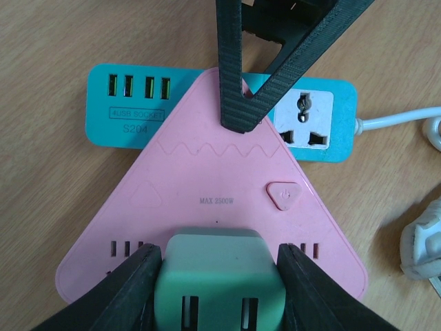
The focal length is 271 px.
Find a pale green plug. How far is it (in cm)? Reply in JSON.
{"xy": [217, 275], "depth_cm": 7.8}
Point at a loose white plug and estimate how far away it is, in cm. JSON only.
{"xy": [423, 245], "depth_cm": 15.7}
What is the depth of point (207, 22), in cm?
22.3
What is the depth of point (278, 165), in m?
0.13
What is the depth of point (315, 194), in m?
0.13
